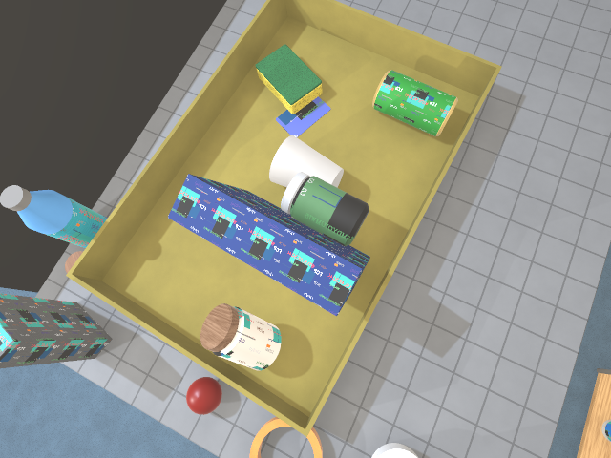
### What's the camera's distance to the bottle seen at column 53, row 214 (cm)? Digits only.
49.8

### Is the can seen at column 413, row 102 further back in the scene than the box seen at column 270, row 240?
Yep.

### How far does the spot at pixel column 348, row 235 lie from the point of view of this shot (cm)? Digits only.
48.3

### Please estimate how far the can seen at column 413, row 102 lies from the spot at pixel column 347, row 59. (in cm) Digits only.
17.8

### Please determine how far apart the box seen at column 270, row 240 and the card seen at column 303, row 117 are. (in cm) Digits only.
32.7

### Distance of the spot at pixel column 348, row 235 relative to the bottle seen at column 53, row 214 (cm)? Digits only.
39.6

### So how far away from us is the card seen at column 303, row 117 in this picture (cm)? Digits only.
65.3

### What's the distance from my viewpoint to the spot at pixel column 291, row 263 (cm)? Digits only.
39.8

